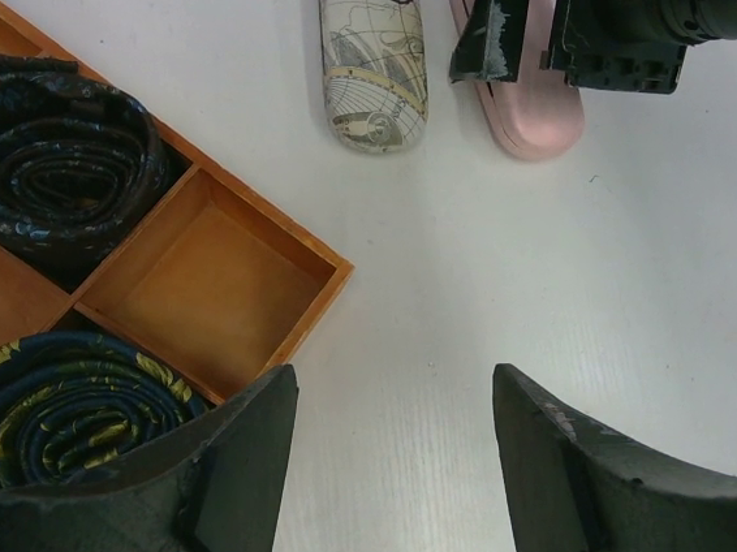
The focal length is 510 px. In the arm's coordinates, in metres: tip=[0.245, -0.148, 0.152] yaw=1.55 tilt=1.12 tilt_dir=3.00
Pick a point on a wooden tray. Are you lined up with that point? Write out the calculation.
Wooden tray: pixel (211, 287)
Going straight down, the gripper lands at: (332, 400)
Error right in the image ≈ -0.066 m
Error up in the image ≈ 0.060 m
Image right, in the arm's axes = (cos(yaw), sin(yaw)) = (cos(1.55), sin(1.55)) = (0.021, 1.000)
Image up, in the arm's axes = (-sin(yaw), cos(yaw)) = (-1.000, 0.021)
Move = error right × image right + error up × image up = -0.066 × (0.021, 1.000) + 0.060 × (-1.000, 0.021) = (-0.061, -0.065) m
Goal = tip + move = (0.245, -0.148) + (-0.061, -0.065) = (0.184, -0.213) m
Length of the move = √((-0.061)² + (-0.065)²) = 0.089 m
Lined up (within 0.02 m)? 0.089 ≥ 0.02, so no
